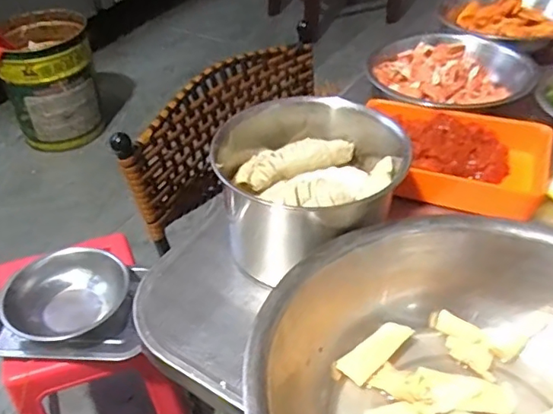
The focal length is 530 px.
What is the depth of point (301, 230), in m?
0.435
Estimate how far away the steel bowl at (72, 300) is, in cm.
80.5
